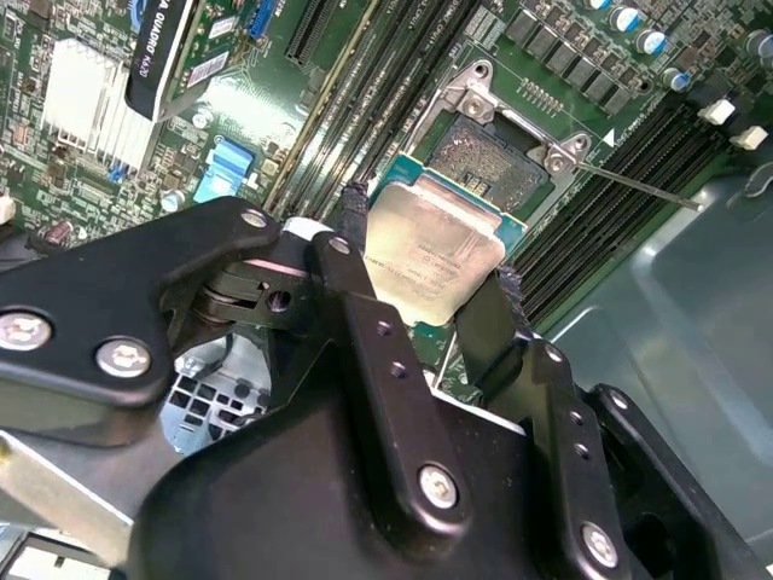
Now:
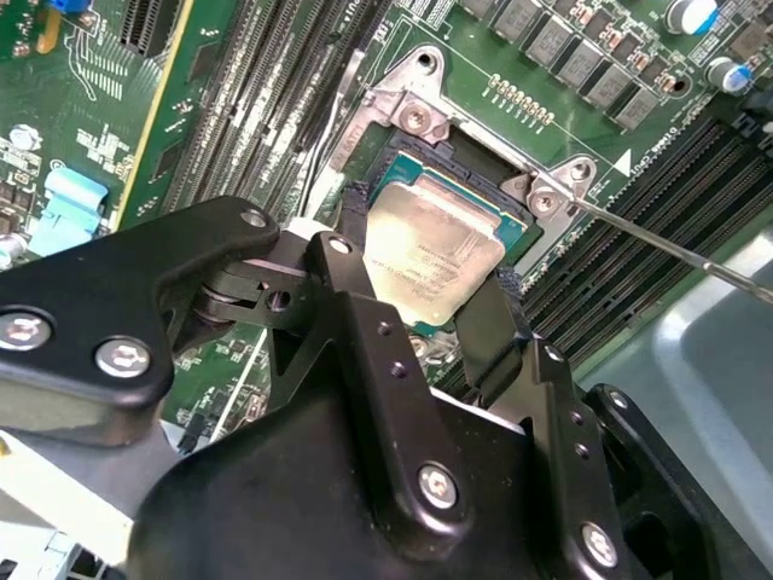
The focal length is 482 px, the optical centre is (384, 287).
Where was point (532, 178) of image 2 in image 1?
[548, 147]
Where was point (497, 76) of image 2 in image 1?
[526, 79]
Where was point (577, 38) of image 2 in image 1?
[579, 55]
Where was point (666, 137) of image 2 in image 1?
[637, 120]
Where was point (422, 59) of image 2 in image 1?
[478, 69]
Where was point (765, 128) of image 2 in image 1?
[698, 113]
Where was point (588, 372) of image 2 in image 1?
[585, 294]
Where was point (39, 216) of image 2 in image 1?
[201, 176]
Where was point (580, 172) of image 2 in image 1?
[580, 144]
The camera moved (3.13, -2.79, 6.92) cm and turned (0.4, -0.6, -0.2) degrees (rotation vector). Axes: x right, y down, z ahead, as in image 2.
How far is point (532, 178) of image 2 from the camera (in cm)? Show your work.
In image 1: (548, 147)
Lens distortion: small
Without the rotation = (548, 147) rotated by (-0.4, 0.6, 0.2) degrees = (554, 151)
Parallax in y = 151 − 178 = -27 px
Pixels from centre = 151 − 287 = -136 px
Depth = (focal length × move down − pixels from centre × move ahead) ÷ parallax = (482 × (-2.79) − (-136) × 6.92) ÷ (-27) = (-1344.78 − (-941.12)) ÷ (-27) = -403.66 ÷ (-27) = 15.0 cm
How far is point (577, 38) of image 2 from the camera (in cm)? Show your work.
In image 1: (579, 55)
Lens distortion: small
Without the rotation = (579, 55) rotated by (-0.4, 0.6, 0.2) degrees = (585, 59)
Parallax in y = 59 − 38 = 21 px
Pixels from centre = 59 − 287 = -228 px
Depth = (focal length × move down − pixels from centre × move ahead) ÷ parallax = (482 × (-2.79) − (-228) × 6.92) ÷ 21 = (-1344.78 − (-1577.76)) ÷ 21 = 232.98 ÷ 21 = 11.1 cm
